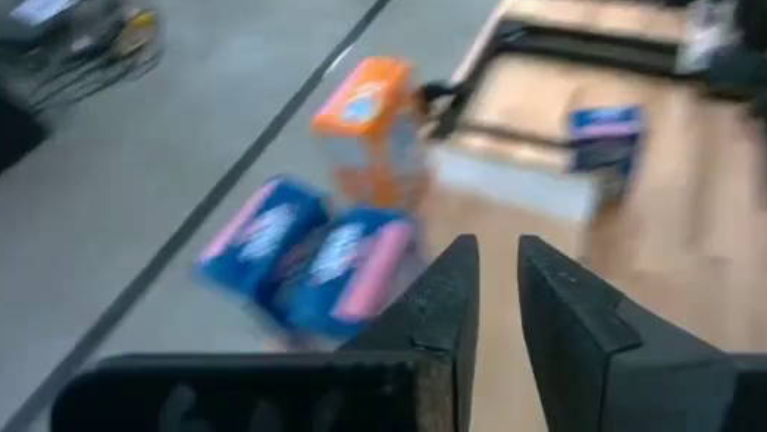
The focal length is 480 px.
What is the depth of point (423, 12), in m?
2.390
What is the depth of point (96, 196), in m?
1.809
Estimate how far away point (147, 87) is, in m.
2.220
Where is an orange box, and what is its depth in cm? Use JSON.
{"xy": [365, 124], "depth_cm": 31.0}
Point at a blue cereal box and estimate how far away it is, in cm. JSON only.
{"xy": [609, 128], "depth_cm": 47.9}
